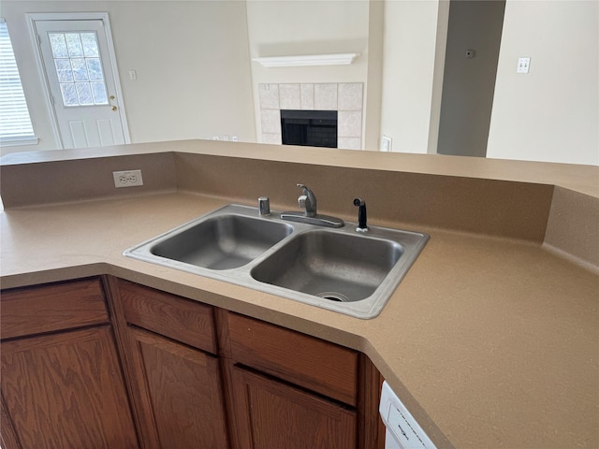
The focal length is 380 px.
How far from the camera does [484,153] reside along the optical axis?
5250mm

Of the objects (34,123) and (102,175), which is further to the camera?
(34,123)

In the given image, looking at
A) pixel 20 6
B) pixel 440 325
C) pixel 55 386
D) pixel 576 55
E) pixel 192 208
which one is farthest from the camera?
pixel 20 6

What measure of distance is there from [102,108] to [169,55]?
1137 millimetres

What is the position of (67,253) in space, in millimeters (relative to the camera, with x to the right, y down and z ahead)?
(-699, 86, 1155)

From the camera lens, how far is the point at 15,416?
1190 millimetres

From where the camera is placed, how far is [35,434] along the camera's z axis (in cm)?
123

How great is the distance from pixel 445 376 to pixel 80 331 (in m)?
1.04

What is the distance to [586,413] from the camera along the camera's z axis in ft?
1.86

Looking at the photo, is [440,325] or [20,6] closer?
[440,325]

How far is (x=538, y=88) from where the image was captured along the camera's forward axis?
2.70 meters

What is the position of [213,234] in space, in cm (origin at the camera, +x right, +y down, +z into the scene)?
(-32, 4, 144)

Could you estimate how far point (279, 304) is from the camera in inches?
34.0

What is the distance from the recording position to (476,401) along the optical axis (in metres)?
0.60

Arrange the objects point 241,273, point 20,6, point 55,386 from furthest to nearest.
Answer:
point 20,6
point 55,386
point 241,273

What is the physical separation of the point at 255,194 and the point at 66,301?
0.75 m

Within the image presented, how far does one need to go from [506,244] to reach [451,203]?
0.20 metres

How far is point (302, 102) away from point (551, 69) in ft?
9.64

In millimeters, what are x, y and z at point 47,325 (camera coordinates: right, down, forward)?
(-736, 294, 1118)

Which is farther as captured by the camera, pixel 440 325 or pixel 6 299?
pixel 6 299

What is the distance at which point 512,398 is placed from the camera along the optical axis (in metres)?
0.60

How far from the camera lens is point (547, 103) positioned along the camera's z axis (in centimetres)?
264

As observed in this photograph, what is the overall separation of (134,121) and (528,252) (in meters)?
5.23
